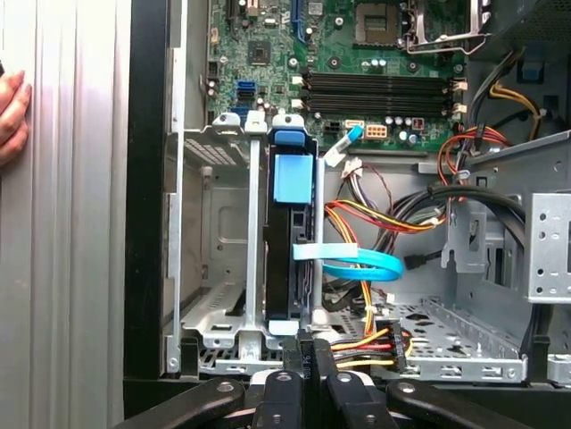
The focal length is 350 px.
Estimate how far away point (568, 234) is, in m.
0.192
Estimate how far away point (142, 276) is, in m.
0.180
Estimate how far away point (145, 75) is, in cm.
17.8
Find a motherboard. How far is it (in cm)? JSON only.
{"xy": [327, 62], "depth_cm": 33.5}
